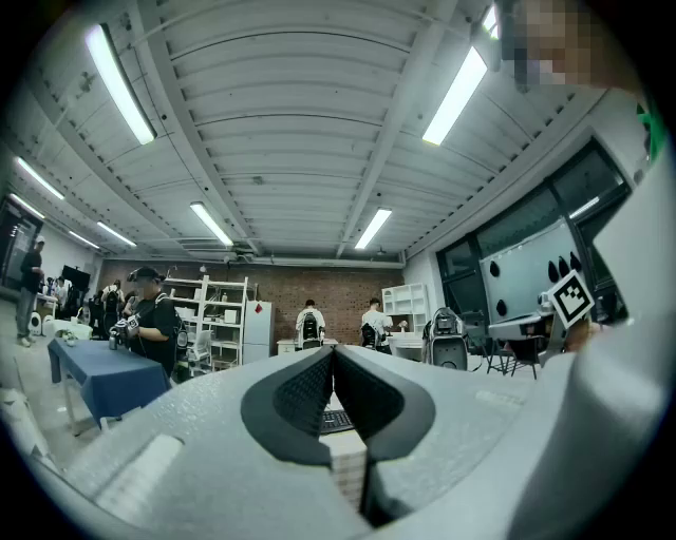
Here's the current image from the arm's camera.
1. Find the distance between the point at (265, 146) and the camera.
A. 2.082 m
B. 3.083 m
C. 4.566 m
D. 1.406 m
D.
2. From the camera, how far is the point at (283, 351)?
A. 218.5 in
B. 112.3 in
B.
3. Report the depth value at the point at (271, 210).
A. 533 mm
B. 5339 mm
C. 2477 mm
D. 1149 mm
C.
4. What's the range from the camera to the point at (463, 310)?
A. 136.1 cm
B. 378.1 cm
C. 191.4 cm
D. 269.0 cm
D.
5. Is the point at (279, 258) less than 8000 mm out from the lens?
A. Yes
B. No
A.
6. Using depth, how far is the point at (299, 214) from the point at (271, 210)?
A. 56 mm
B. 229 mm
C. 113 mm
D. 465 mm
D.
